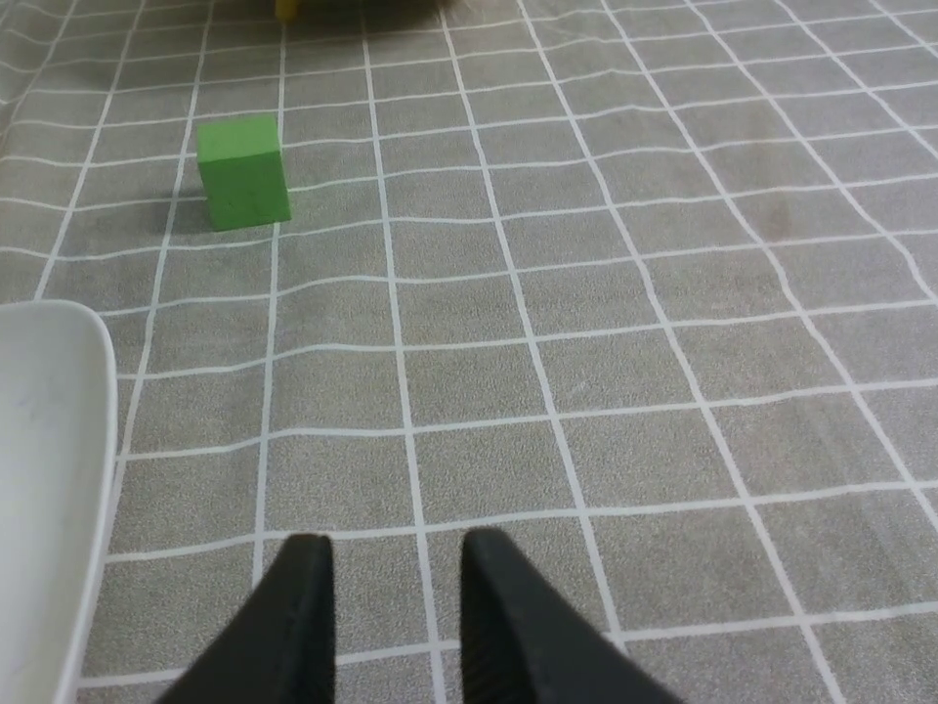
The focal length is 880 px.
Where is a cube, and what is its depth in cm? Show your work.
Location: (243, 173)
Edge pixels: (233, 119), (250, 227)
Span in pixels = √((250 - 233)² + (227 - 119)²) = 109 px
True span ≈ 4.8 cm
Depth = focal length · true span / span in pixels = 880 · 4.8 / 109 = 38.8 cm
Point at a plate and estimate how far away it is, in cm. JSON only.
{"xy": [37, 391], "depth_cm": 30.8}
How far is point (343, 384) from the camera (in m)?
0.314
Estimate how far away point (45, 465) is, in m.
0.287
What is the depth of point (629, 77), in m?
0.473
